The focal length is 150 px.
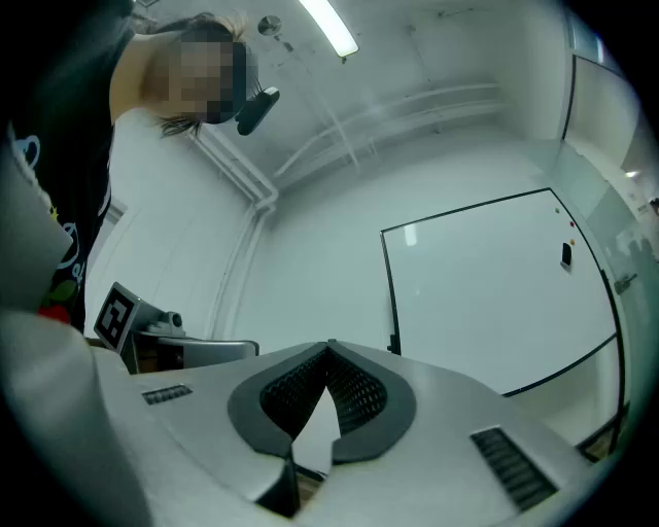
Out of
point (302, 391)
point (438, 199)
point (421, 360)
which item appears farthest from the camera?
point (438, 199)

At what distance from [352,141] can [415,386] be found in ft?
6.708

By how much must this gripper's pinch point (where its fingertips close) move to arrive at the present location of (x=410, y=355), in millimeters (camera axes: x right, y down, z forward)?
(307, 299, 381)

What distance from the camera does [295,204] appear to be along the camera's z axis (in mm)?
2100

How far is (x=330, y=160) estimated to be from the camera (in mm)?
1797

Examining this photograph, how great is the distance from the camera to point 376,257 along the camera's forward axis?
1.125 metres

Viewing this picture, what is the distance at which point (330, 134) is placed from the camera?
5.490ft

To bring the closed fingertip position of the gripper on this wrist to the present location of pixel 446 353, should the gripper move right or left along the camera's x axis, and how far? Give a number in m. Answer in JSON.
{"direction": "right", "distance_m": 0.423}

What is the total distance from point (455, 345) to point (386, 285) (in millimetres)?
588

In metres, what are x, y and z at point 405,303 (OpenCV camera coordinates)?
(0.309, 0.173, 0.587)

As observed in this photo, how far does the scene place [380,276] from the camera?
3.428ft

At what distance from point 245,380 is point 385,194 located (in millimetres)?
1586

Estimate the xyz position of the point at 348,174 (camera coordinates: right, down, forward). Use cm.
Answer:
(24.4, -109.1, 181.9)

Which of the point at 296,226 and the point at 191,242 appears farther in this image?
the point at 296,226

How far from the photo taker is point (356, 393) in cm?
6.9

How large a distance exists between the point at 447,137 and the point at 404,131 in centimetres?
56.9

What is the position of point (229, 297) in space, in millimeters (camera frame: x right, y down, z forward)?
(-966, 361, 1336)

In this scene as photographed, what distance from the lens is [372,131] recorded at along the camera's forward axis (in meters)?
1.439

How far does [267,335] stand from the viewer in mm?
1295

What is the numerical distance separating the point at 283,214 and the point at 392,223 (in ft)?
5.046

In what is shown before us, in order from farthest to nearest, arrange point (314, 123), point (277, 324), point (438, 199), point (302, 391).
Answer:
point (314, 123), point (277, 324), point (438, 199), point (302, 391)

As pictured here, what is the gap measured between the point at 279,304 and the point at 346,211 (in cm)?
110.9

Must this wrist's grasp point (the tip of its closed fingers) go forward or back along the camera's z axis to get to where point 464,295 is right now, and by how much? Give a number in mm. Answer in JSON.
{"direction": "forward", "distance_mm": 371}

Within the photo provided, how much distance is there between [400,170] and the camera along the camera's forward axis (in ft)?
4.666

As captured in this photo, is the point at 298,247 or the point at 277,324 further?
the point at 298,247

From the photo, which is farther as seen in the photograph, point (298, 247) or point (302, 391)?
point (298, 247)

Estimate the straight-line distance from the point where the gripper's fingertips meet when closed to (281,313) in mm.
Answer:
1362
